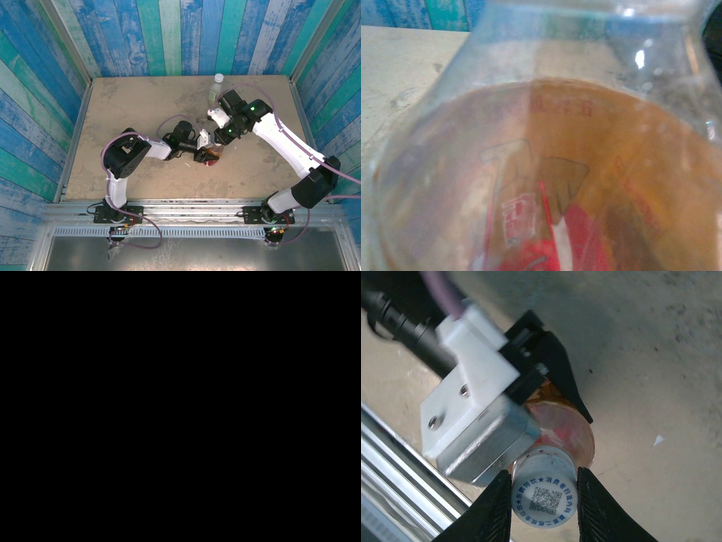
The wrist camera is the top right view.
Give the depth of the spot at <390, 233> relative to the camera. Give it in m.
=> 0.167 m or so.
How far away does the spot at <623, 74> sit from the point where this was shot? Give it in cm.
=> Approximately 35.5 cm.
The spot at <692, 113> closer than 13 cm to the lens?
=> No
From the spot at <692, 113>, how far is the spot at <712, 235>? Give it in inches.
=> I'd say 7.0 in.
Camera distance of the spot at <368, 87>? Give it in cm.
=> About 28.5 cm from the camera.
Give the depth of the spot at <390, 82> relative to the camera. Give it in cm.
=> 29.7 cm.
